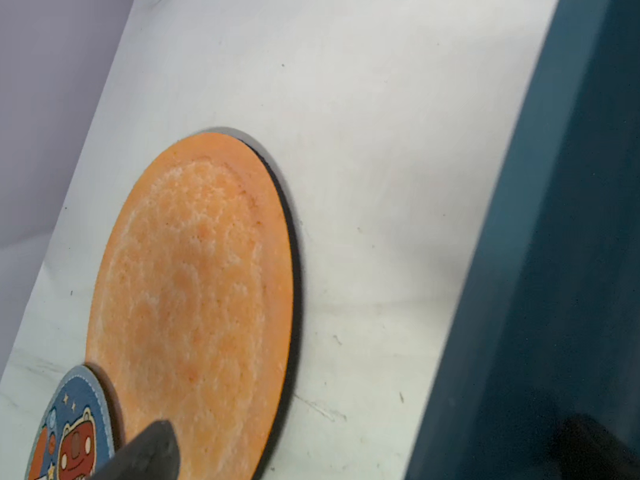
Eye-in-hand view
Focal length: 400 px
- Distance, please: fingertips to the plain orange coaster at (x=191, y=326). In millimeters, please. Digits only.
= 157
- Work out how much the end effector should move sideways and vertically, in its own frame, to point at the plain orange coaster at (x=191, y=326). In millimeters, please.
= 97 left, then 61 down
